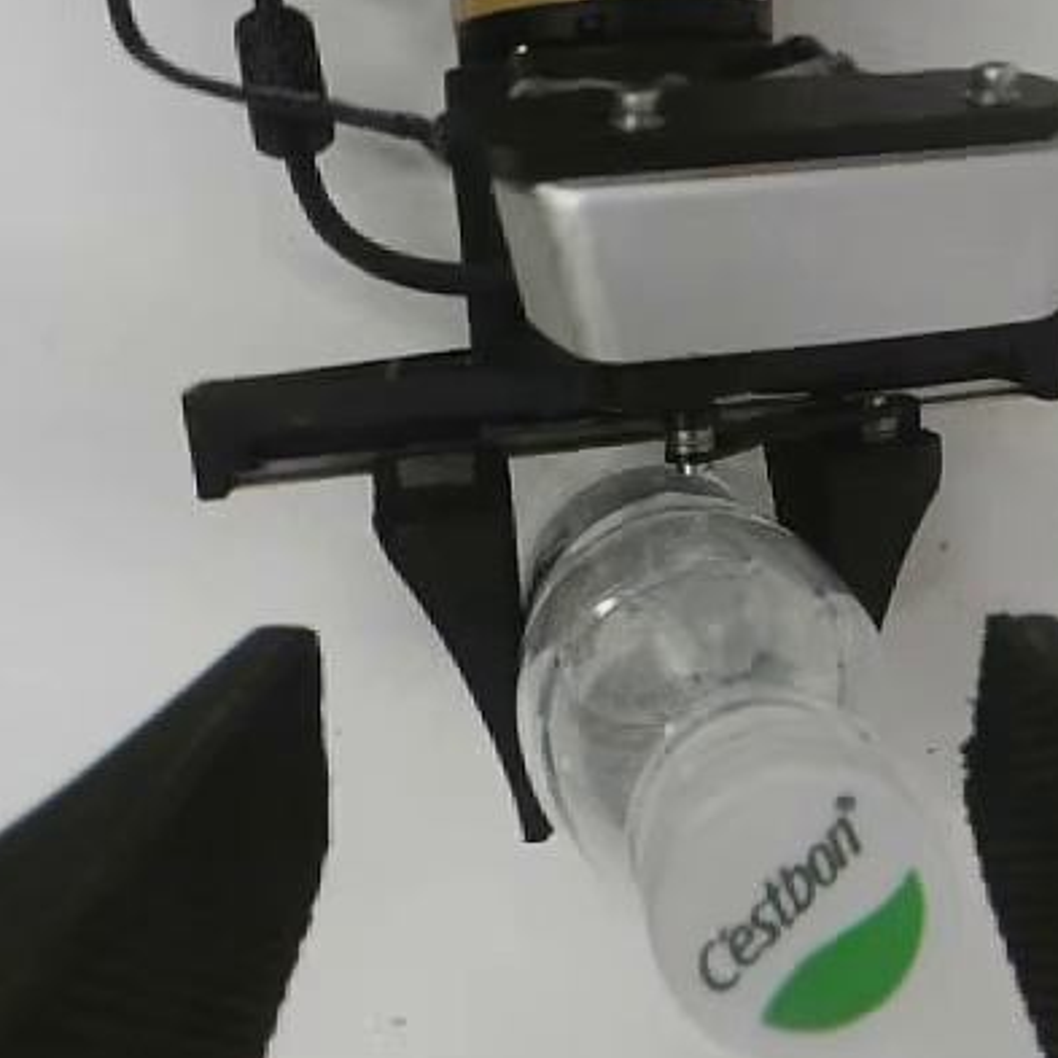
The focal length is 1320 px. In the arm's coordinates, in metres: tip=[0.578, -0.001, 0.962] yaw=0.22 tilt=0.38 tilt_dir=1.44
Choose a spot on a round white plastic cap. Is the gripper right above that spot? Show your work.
Round white plastic cap: pixel (790, 905)
Going straight down, the gripper lands at: (578, 578)
Gap right in the picture ≈ 0.013 m
Gap up in the picture ≈ -0.019 m
Picture right, in the arm's axes = (cos(yaw), sin(yaw)) = (cos(0.22), sin(0.22)) = (0.976, 0.218)
Picture up, in the arm's axes = (-sin(yaw), cos(yaw)) = (-0.218, 0.976)
Move = gap right × picture right + gap up × picture up = 0.013 × (0.976, 0.218) + (-0.019) × (-0.218, 0.976) = (0.017, -0.016) m
New position = tip + move = (0.578, -0.001) + (0.017, -0.016) = (0.595, -0.017) m
Distance to move = √(0.017² + (-0.016)²) = 0.023 m
Lined up (within 0.02 m)? 0.023 ≥ 0.02, so no
